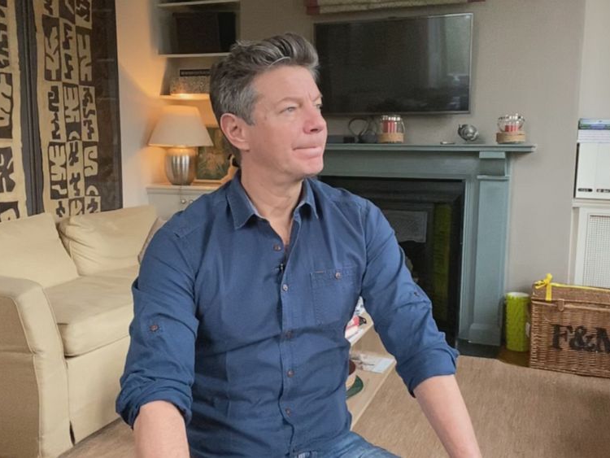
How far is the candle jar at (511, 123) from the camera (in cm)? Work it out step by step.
Opposite edges: (497, 122), (524, 122)
Actual size ≈ 13.8 cm
Size in the image = 524 − 497 = 27 px
Focal length ≈ 630 px
Depth = focal length × actual size / size in the image = 630 × 13.8 / 27 = 322.0 cm
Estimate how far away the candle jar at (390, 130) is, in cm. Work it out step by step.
Opposite edges: (390, 114), (390, 143)
Actual size ≈ 15.6 cm
Size in the image = 143 − 114 = 29 px
Depth = focal length × actual size / size in the image = 630 × 15.6 / 29 = 338.9 cm
